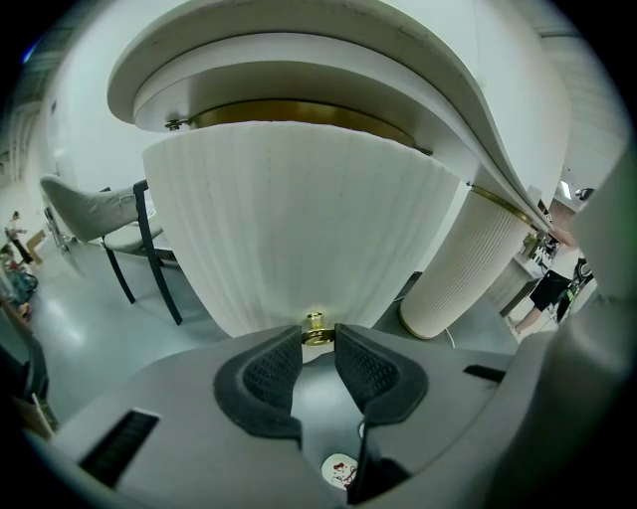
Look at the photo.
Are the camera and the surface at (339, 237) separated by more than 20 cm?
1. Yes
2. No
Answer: 2. No
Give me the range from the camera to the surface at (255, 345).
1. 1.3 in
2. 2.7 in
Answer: 2. 2.7 in
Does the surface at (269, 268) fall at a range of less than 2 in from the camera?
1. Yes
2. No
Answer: 2. No
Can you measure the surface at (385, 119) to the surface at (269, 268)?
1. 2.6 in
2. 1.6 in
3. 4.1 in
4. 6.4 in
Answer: 4. 6.4 in
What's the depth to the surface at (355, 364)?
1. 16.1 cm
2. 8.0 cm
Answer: 2. 8.0 cm
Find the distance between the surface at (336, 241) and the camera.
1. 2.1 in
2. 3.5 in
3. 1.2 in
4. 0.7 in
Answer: 2. 3.5 in
